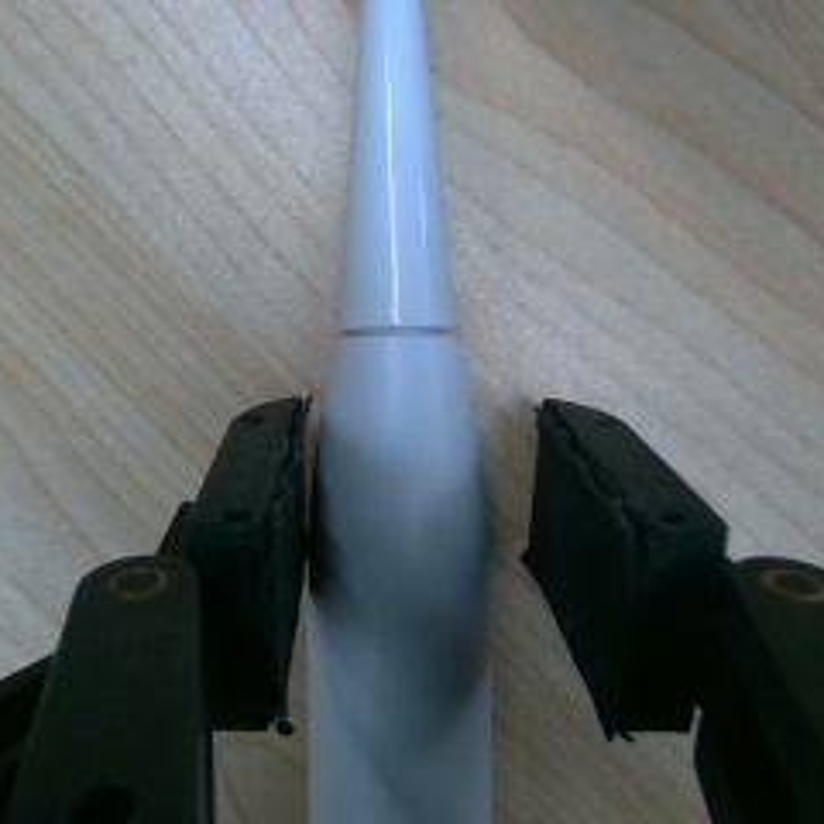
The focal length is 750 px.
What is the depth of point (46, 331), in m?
0.113
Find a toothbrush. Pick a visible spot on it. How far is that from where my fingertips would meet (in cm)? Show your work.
Where the fingertips would meet: at (418, 454), depth ≈ 11.2 cm
Toothbrush: at (399, 578), depth ≈ 8.0 cm
Ahead = object depth - fingertip depth = 8.0 - 11.2 = -3.2 cm
Right of the fingertips ≈ -0.4 cm
Down from the fingertips ≈ 1.1 cm
Total distance = √(ahead² + right² + down²) = √((-3.2)² + (-0.4)² + 1.1²) = 3.4 cm
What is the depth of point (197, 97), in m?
0.111
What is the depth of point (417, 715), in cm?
8.0
